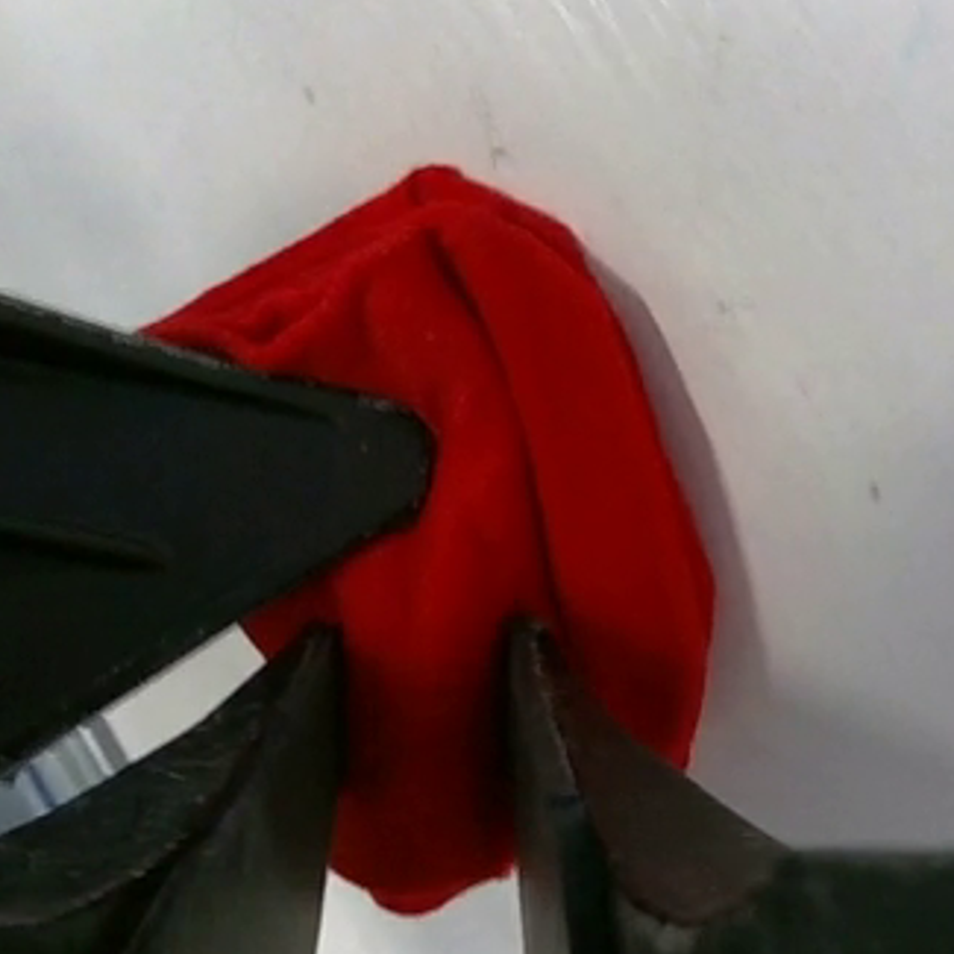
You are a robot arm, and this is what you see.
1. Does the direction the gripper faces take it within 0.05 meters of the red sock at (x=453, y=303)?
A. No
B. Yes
B
